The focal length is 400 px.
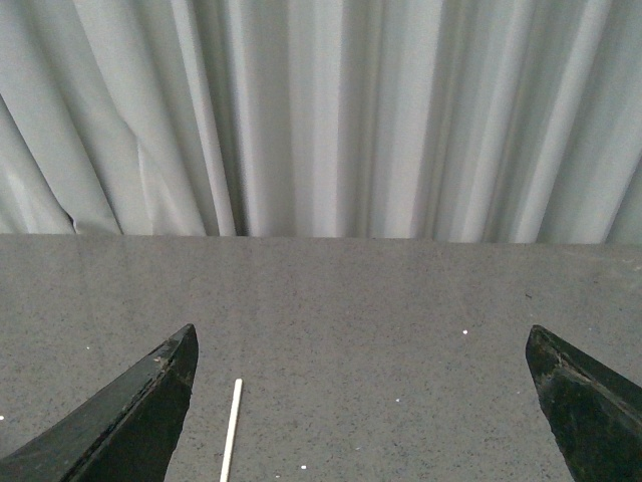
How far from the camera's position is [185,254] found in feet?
2.18

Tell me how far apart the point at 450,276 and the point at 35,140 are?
2.181 feet

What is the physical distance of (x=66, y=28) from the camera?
0.56 meters

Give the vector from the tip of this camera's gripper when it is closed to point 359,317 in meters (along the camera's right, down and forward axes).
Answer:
(0.043, 0.073, 0.428)

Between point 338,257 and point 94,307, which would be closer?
point 94,307

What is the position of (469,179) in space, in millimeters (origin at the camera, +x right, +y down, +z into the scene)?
(249, -111, 668)

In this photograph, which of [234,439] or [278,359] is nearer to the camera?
[234,439]

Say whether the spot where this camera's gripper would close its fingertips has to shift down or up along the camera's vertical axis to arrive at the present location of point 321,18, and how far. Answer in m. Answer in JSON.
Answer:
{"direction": "up", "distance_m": 0.340}

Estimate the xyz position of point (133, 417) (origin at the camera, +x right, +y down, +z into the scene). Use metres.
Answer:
(-0.033, 0.031, 0.071)

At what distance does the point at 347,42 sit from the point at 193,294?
1.377 feet

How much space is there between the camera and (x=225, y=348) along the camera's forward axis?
48.1 cm

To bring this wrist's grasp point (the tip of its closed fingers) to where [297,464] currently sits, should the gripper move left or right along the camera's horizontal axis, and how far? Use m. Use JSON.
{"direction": "left", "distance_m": 0.029}

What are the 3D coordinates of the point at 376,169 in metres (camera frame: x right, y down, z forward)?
(0.096, -0.133, 0.694)

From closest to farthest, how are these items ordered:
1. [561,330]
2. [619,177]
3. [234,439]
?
[234,439]
[561,330]
[619,177]

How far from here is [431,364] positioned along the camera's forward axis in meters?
0.46

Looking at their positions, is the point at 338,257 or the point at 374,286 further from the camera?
the point at 338,257

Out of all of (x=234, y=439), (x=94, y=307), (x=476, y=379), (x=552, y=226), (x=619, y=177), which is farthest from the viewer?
(x=552, y=226)

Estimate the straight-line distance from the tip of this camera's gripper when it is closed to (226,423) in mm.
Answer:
346

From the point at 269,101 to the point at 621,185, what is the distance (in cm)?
58.5

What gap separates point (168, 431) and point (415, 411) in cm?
37.1

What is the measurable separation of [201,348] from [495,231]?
55.8cm

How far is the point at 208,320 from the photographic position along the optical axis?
525mm

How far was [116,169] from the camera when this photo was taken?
0.68 m

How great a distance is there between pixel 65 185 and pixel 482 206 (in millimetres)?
698

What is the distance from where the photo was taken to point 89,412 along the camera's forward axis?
6.8cm

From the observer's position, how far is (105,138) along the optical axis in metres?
0.65

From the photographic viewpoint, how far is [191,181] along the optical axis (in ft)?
2.26
